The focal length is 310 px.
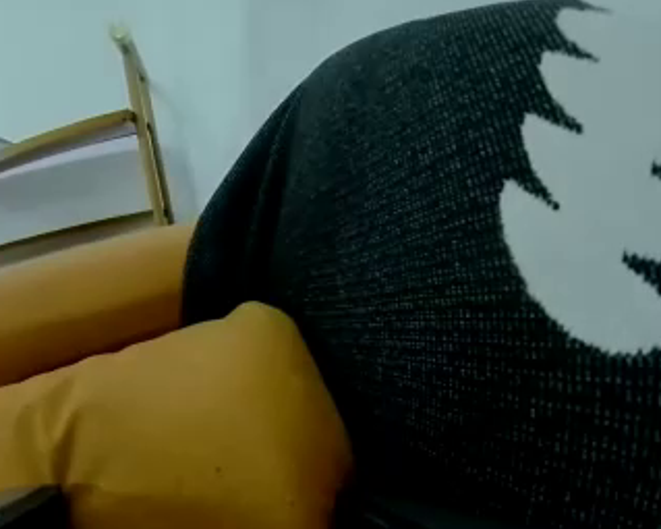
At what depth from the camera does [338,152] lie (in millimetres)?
145

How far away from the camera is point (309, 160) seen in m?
0.163

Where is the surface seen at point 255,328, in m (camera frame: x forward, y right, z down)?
(0.125, -0.030, 0.026)

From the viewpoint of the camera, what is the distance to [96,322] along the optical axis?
0.170 metres

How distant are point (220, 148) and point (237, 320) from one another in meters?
0.562

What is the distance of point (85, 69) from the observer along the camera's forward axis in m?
0.567

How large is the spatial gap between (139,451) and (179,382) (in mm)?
27

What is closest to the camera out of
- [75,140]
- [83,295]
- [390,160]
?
[390,160]

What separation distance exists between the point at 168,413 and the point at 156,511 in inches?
1.24

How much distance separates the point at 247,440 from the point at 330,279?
2.93 inches

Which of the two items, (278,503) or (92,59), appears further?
(92,59)

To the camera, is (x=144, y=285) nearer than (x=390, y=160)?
No

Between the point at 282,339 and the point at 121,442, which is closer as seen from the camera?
the point at 121,442

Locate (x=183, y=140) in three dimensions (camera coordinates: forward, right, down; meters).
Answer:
(0.663, -0.311, -0.300)

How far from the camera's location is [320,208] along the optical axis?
0.501ft

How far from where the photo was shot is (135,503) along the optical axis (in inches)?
2.40

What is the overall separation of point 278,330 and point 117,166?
79.3 cm

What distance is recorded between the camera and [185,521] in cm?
6.3

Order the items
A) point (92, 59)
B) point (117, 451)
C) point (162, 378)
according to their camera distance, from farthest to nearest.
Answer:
point (92, 59)
point (162, 378)
point (117, 451)

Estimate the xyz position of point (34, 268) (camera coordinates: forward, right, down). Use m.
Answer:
(0.171, -0.221, -0.009)

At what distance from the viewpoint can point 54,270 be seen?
0.572 feet

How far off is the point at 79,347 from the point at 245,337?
14.7cm

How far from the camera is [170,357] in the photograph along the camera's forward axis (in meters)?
0.103
